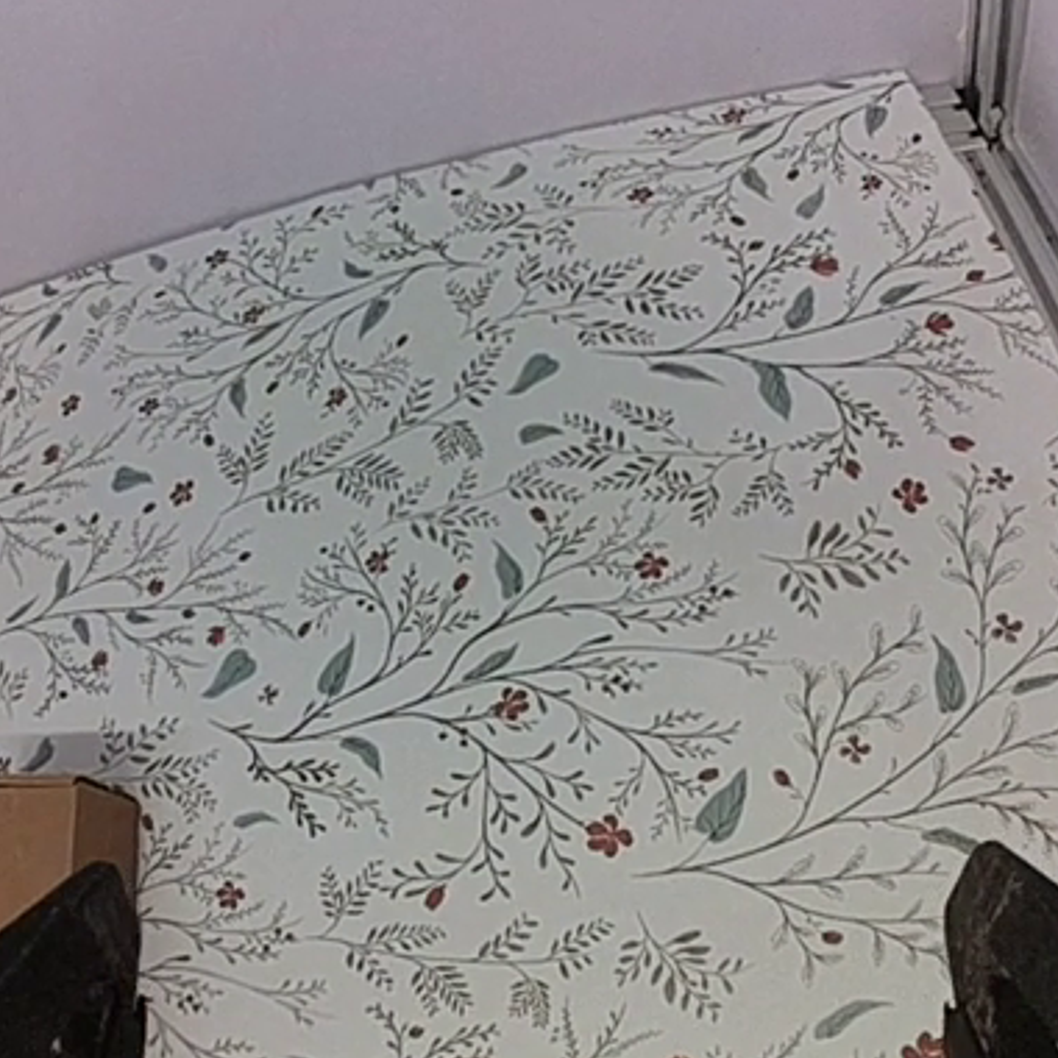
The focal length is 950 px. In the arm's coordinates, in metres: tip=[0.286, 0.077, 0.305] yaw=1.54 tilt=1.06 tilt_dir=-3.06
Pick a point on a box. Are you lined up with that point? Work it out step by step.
Box: at (20, 833)
Spot straight below the gripper: (681, 985)
Gap right in the picture ≈ -0.298 m
Gap up in the picture ≈ 0.055 m
Picture right, in the arm's axes = (cos(yaw), sin(yaw)) = (cos(1.54), sin(1.54)) = (0.031, 1.000)
Picture up, in the arm's axes = (-sin(yaw), cos(yaw)) = (-1.000, 0.031)
Move = gap right * picture right + gap up * picture up = -0.298 * (0.031, 1.000) + 0.055 * (-1.000, 0.031) = (-0.064, -0.296) m
Target = tip + move = (0.286, 0.077) + (-0.064, -0.296) = (0.222, -0.219) m
Distance to move = sqrt((-0.064)^2 + (-0.296)^2) = 0.303 m
Lined up (within 0.02 m)? 0.303 >= 0.02, so no
